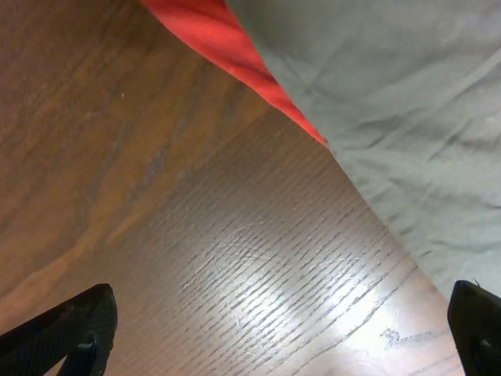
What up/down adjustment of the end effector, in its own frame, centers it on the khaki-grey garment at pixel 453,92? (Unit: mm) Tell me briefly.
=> Move 40 millimeters up.
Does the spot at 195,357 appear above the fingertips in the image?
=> No.
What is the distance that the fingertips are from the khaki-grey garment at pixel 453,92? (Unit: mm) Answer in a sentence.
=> The Euclidean distance from the gripper fingertips to the khaki-grey garment at pixel 453,92 is 166 millimeters.
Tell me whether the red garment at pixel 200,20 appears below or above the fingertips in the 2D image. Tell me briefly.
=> In the 2D image, the red garment at pixel 200,20 is above the fingertips.
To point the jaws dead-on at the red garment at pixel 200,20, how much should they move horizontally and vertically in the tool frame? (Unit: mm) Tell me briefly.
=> Move 43 millimeters left and 77 millimeters up.
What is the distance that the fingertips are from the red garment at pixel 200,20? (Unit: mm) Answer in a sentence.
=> The Euclidean distance from the gripper fingertips to the red garment at pixel 200,20 is 158 millimeters.
